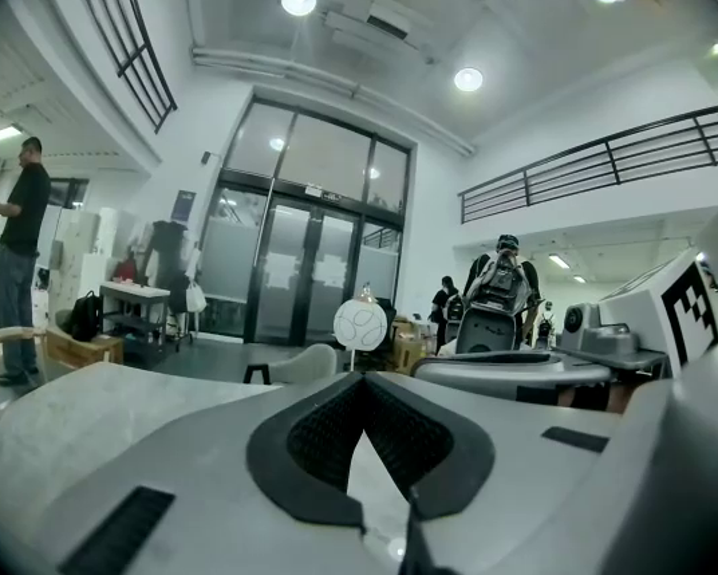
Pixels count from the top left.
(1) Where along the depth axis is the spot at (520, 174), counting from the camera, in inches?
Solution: 105 in
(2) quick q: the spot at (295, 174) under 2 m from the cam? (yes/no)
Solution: no
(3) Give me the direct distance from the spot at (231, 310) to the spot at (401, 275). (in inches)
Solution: 117 in
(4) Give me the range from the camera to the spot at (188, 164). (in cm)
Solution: 216 cm
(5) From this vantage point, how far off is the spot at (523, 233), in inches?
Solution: 104 in
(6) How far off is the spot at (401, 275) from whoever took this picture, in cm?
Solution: 372 cm
